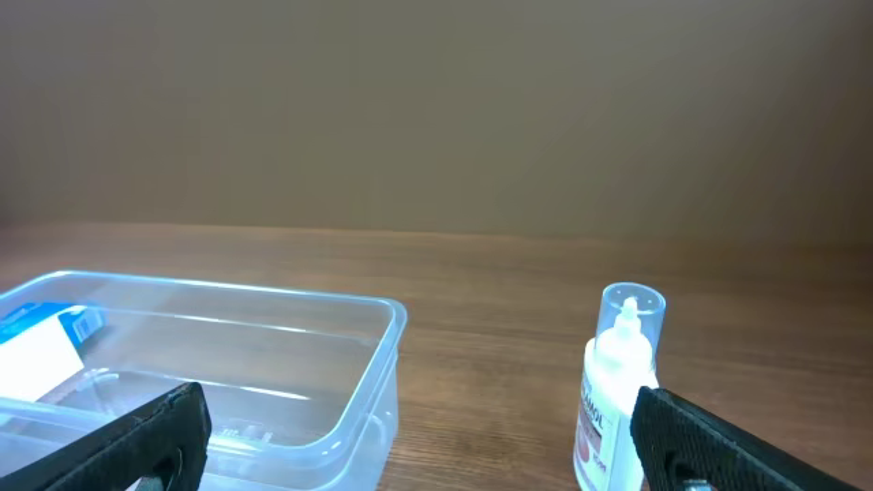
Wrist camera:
Query: Straight-line distance, gripper fingertips to the bottle at pixel [622, 347], in millimetres?
Result: 162
